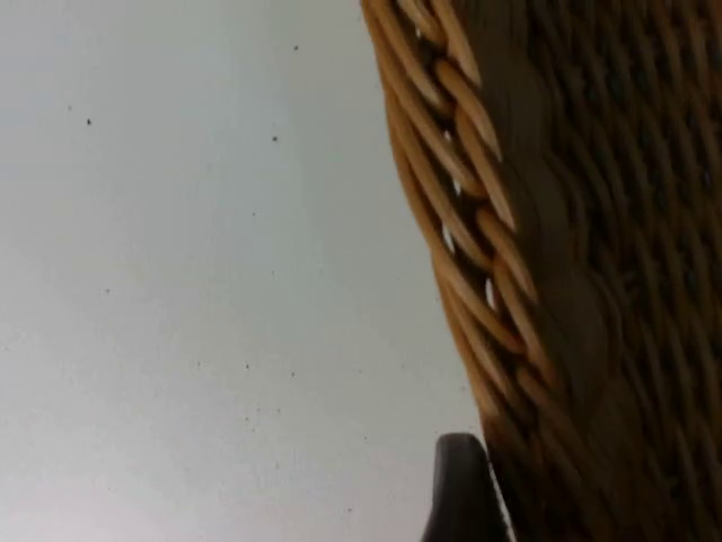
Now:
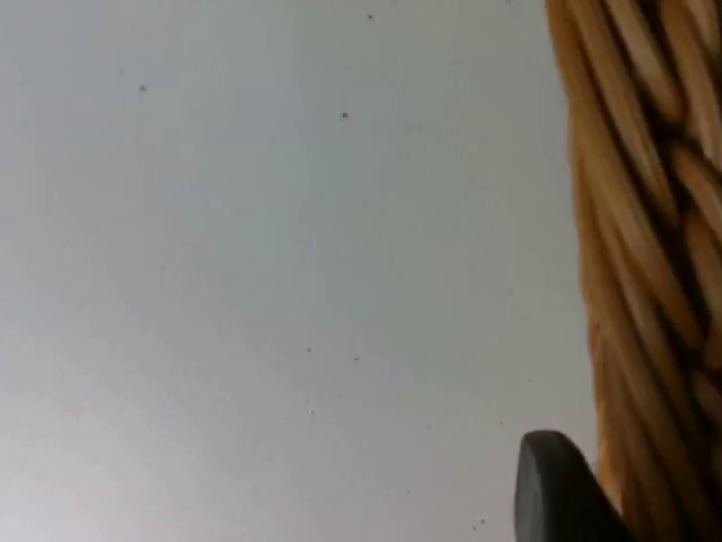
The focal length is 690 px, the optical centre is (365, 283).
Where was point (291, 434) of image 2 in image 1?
[231, 443]
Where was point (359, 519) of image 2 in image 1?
[299, 526]
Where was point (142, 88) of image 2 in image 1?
[81, 118]
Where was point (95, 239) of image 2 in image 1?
[41, 262]
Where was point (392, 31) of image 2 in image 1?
[307, 55]
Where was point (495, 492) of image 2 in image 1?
[428, 494]
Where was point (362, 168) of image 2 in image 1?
[287, 185]
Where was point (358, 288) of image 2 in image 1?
[289, 299]
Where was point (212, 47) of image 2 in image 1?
[144, 77]
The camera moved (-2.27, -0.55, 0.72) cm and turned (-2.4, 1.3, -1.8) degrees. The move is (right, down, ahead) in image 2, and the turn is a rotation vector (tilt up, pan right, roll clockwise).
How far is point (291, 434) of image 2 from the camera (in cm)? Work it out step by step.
In image 1: (231, 443)
Lens distortion: small
Corrected for the turn = (231, 443) rotated by (2.4, -1.3, 1.8) degrees = (211, 409)
Shift in x = 211 - 291 = -80 px
Pixels from centre = 211 - 365 = -154 px
Depth = (focal length · move right - pixels from centre · move ahead) / shift = (690 · (-2.27) - (-154) · 0.72) / (-80) = (-1566.3 - (-110.88)) / (-80) = -1455.42 / (-80) = 18.2 cm
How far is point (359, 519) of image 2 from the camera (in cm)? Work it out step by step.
In image 1: (299, 526)
Lens distortion: small
Corrected for the turn = (299, 526) rotated by (2.4, -1.3, 1.8) degrees = (277, 492)
Shift in x = 277 - 359 = -82 px
Pixels from centre = 277 - 365 = -88 px
Depth = (focal length · move right - pixels from centre · move ahead) / shift = (690 · (-2.27) - (-88) · 0.72) / (-82) = (-1566.3 - (-63.36)) / (-82) = -1502.94 / (-82) = 18.3 cm
